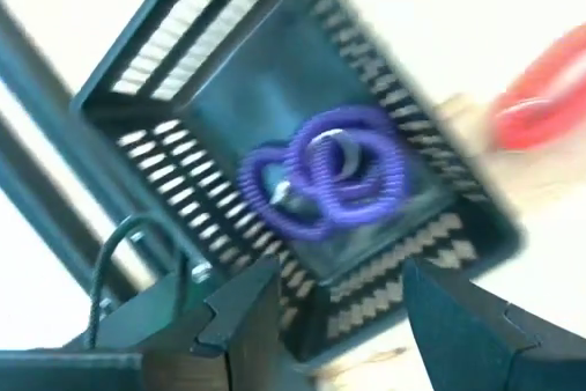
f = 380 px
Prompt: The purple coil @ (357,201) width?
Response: 5.2 cm

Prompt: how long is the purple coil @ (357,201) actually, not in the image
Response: 8.3 cm

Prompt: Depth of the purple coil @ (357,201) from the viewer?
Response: 17.3 cm

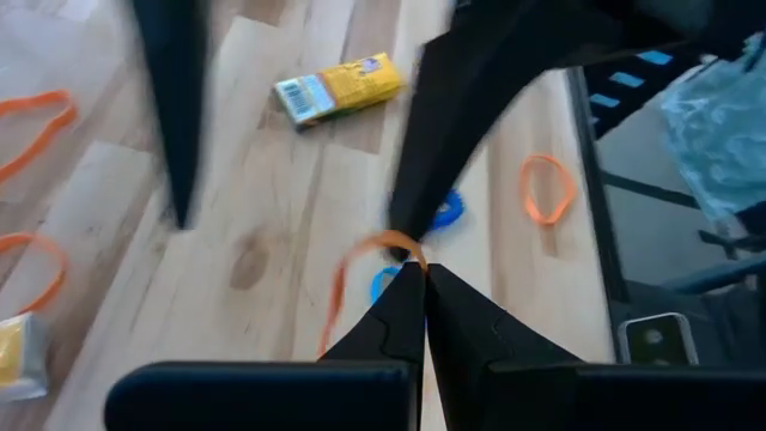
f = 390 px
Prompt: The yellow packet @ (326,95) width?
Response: 3.7 cm

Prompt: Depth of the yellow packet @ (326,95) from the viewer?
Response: 28.0 cm

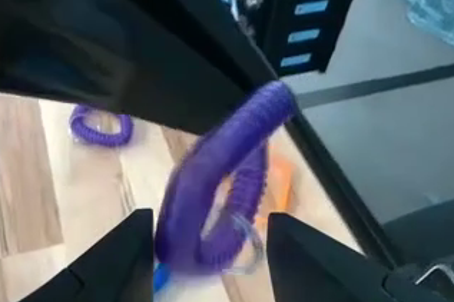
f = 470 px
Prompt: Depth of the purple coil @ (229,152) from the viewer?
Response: 9.2 cm

